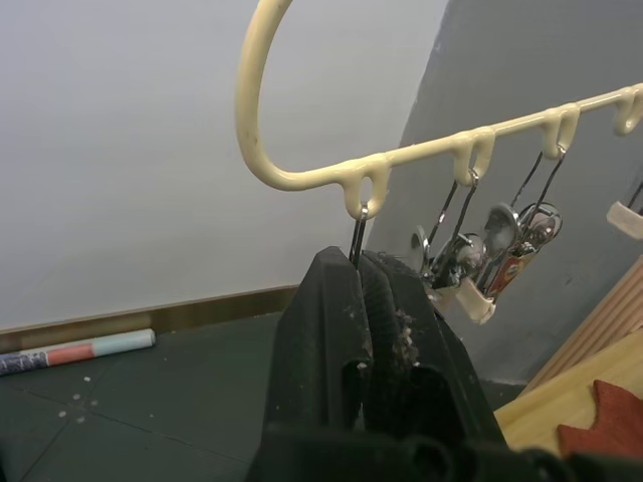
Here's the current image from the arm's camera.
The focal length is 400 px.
est. distance the surface at (408, 315) to the end clip at pixel (358, 235) (mm): 45
the end clip at pixel (358, 235) distance from viewpoint (mm): 113
further back: the surface at (37, 337) or the surface at (163, 331): surface at (163, 331)
relative depth the surface at (142, 332) wrt the surface at (408, 315) (mm): 903
straight-line distance the surface at (75, 330) to the surface at (435, 55) (mm): 1029
distance camera to the surface at (52, 355) (mm): 877
